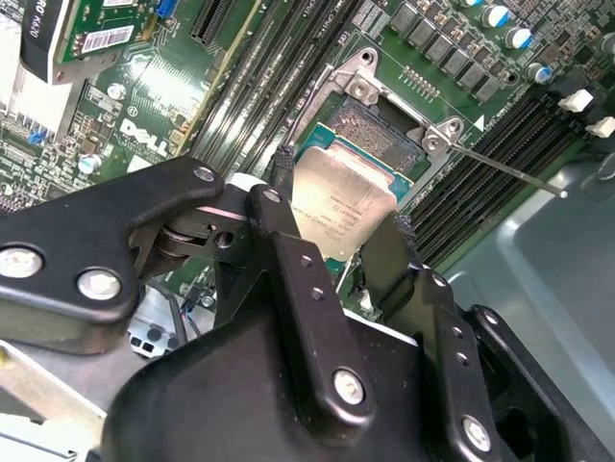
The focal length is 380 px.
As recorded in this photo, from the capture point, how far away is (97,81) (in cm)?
18.6

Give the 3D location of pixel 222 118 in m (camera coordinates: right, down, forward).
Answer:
(-0.042, -0.055, 0.191)

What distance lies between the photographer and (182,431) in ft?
0.163

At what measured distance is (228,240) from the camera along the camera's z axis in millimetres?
107

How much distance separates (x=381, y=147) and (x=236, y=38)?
86mm

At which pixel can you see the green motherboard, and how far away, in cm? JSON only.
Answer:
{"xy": [116, 126], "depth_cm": 19.8}

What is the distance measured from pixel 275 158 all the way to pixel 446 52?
99 millimetres

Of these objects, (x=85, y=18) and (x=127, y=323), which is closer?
(x=127, y=323)

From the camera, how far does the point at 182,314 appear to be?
9.49 inches

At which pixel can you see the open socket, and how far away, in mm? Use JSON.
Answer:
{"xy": [377, 130], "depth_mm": 191}

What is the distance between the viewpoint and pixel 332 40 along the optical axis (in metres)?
0.172

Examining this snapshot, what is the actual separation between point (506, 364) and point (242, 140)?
0.501 ft

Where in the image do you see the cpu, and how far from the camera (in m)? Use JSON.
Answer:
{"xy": [341, 202], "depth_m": 0.147}

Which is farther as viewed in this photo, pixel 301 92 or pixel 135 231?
pixel 301 92

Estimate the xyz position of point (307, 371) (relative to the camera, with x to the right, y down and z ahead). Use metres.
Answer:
(0.000, 0.023, 0.061)

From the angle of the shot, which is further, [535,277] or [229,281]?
[535,277]

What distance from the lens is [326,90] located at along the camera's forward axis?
183 millimetres

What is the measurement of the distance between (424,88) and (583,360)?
13.4 cm

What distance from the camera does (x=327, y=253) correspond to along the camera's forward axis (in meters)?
0.160

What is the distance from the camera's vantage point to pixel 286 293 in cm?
7.5
